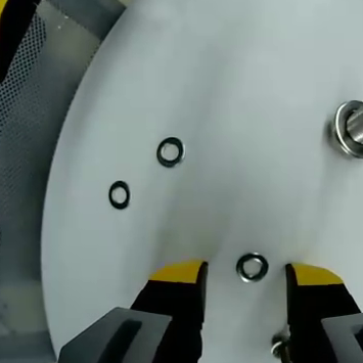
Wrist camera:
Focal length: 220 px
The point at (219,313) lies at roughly 123 millimeters from the camera.
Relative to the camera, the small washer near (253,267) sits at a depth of 119 millimeters.
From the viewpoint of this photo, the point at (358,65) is 105 millimeters away.
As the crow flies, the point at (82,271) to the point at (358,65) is 272 millimeters.
